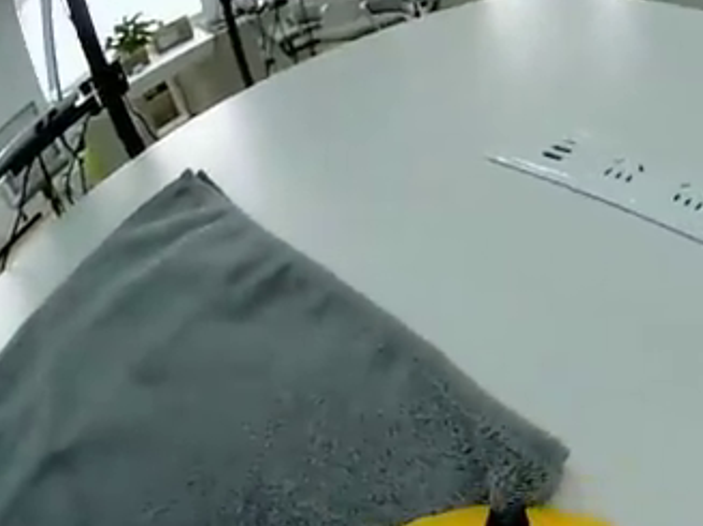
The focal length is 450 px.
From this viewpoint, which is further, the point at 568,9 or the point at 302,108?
the point at 568,9

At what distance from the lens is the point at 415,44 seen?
0.532 meters

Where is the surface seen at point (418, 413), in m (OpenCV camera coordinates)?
(0.020, 0.047, 0.137)

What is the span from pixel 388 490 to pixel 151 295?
19.6cm

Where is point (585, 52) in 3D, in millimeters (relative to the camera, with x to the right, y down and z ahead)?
(215, -219, 374)

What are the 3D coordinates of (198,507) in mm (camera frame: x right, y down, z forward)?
(-60, 81, 137)

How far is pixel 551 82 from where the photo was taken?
32.9 cm

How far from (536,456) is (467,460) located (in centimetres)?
2.0

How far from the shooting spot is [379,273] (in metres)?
0.210

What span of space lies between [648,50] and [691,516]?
45.0 centimetres

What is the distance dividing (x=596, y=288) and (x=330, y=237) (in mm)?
139

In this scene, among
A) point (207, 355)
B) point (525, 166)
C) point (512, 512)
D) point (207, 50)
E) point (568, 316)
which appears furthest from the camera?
point (207, 50)

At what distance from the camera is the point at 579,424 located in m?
0.123

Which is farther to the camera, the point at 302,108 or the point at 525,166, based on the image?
the point at 302,108

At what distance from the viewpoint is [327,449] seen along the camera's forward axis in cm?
13.9

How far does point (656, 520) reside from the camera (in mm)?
90

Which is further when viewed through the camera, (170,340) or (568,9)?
(568,9)

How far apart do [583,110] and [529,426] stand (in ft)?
0.817

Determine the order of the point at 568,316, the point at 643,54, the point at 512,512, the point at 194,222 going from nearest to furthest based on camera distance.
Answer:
the point at 512,512, the point at 568,316, the point at 194,222, the point at 643,54

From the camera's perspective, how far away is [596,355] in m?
0.139

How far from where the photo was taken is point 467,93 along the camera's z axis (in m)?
0.349

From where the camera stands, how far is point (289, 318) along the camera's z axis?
0.654ft

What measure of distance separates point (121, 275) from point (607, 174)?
1.042ft
